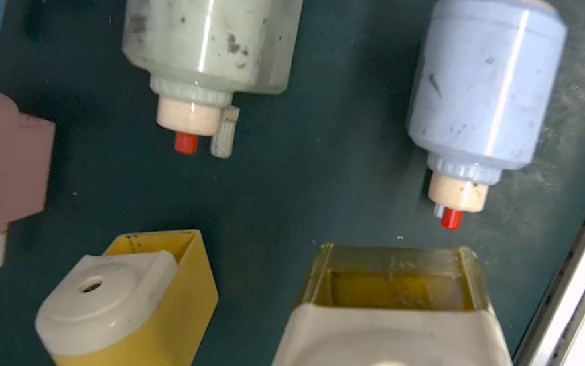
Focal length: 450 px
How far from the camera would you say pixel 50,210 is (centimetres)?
30.4 cm.
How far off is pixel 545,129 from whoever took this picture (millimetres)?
Somewhere near 234 mm.
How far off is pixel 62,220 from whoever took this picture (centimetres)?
The depth is 30.3 cm.
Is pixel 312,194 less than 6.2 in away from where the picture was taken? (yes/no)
no
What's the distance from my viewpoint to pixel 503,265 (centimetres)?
I'd estimate 25.0 cm.
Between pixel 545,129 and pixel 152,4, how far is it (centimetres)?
20.3 cm
